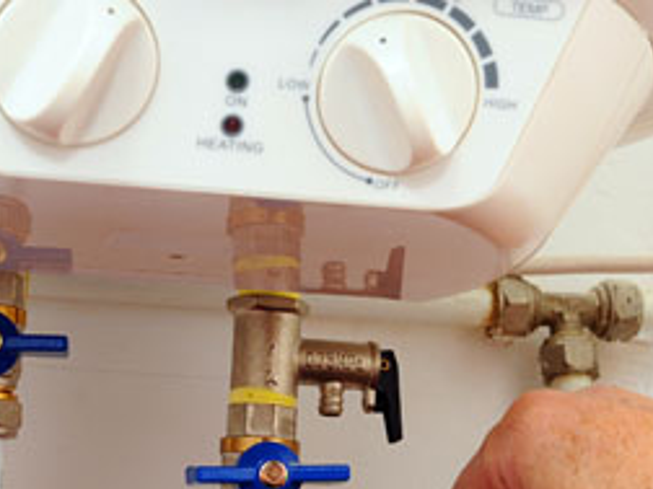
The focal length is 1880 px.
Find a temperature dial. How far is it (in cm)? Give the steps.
Position in the image: (397, 91)
Opposite edges: (340, 148), (457, 34)
Size in the image = sqrt((457 - 340)^2 + (148 - 34)^2) = 163 px
Physical size: about 4.6 cm
Depth = focal length * physical size / size in the image = 1880 * 4.6 / 163 = 53.1 cm
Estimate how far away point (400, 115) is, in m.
0.53
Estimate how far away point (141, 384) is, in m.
0.77
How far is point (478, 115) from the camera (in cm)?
54.1
